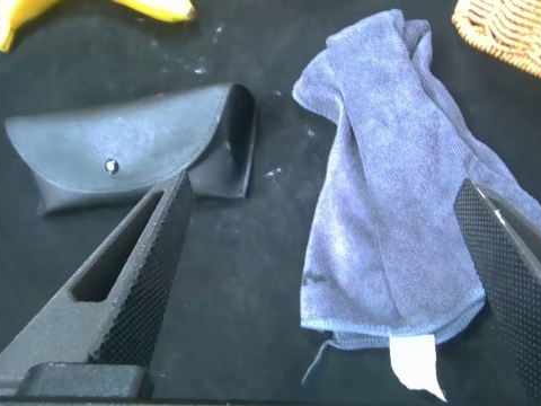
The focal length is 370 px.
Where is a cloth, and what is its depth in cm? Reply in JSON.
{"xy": [392, 287], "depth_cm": 19.0}
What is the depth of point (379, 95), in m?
0.19
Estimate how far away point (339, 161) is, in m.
0.21
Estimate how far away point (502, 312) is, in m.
0.10
